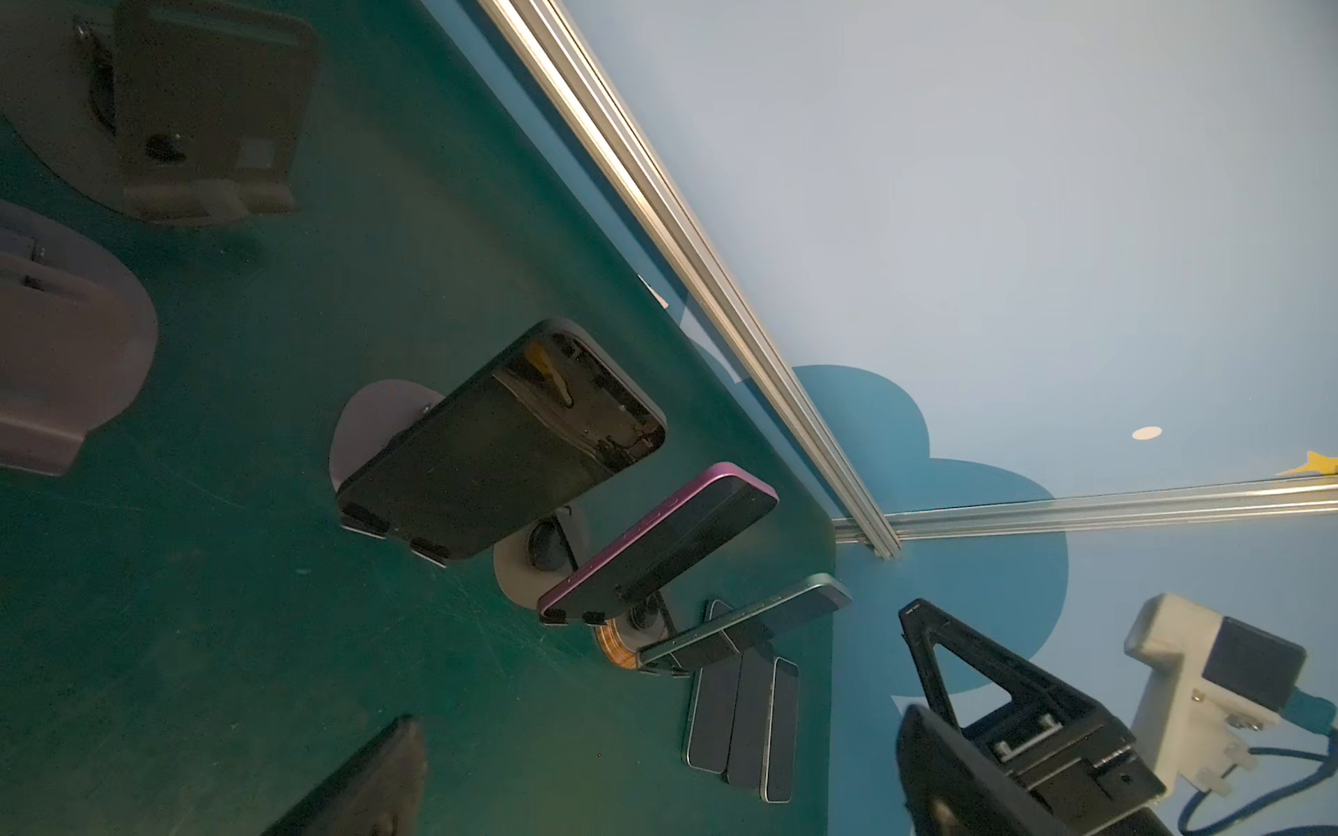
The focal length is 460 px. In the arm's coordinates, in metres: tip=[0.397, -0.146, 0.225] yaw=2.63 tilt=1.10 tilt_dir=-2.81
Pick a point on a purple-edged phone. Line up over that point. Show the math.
Purple-edged phone: at (727, 497)
Spot straight below the gripper: (292, 660)
Error right in the image ≈ 0.131 m
Error up in the image ≈ 0.070 m
Image right, in the arm's axes = (cos(yaw), sin(yaw)) = (cos(2.63), sin(2.63)) = (-0.872, 0.490)
Image up, in the arm's axes = (-sin(yaw), cos(yaw)) = (-0.490, -0.872)
Move = error right × image right + error up × image up = 0.131 × (-0.872, 0.490) + 0.070 × (-0.490, -0.872) = (-0.149, 0.003) m
Target = tip + move = (0.397, -0.146) + (-0.149, 0.003) = (0.248, -0.143) m
Length of the move = √((-0.149)² + 0.003²) = 0.149 m
Lined up to begin with (within 0.02 m)? 0.149 ≥ 0.02, so no
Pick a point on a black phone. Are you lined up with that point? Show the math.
Black phone: at (550, 422)
Spot straight below the gripper: (292, 660)
Error right in the image ≈ 0.030 m
Error up in the image ≈ 0.086 m
Image right, in the arm's axes = (cos(yaw), sin(yaw)) = (cos(2.63), sin(2.63)) = (-0.872, 0.490)
Image up, in the arm's axes = (-sin(yaw), cos(yaw)) = (-0.490, -0.872)
Move = error right × image right + error up × image up = 0.030 × (-0.872, 0.490) + 0.086 × (-0.490, -0.872) = (-0.068, -0.060) m
Target = tip + move = (0.397, -0.146) + (-0.068, -0.060) = (0.329, -0.206) m
Length of the move = √((-0.068)² + (-0.060)²) = 0.091 m
Lined up (within 0.02 m)? 0.091 ≥ 0.02, so no
